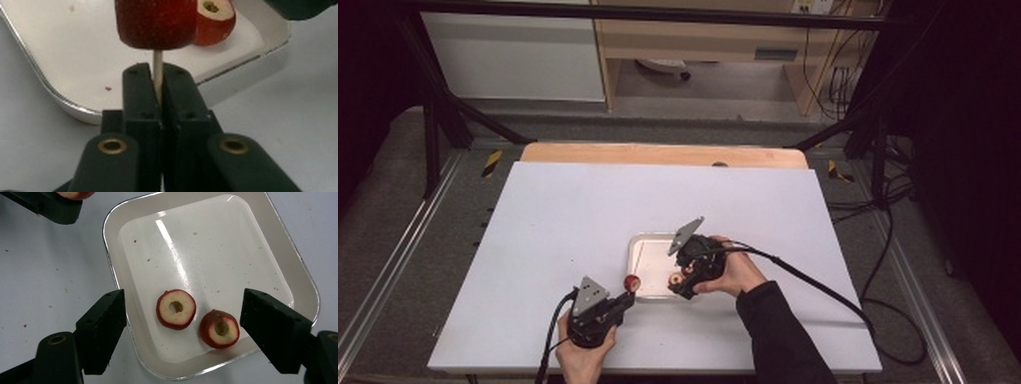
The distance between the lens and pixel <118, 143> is 7 cm.
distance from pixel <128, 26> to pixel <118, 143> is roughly 3 cm
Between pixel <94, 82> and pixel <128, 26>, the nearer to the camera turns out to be pixel <128, 26>.
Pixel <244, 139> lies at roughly 7 cm from the camera.
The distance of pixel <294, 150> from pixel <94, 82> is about 10 cm.
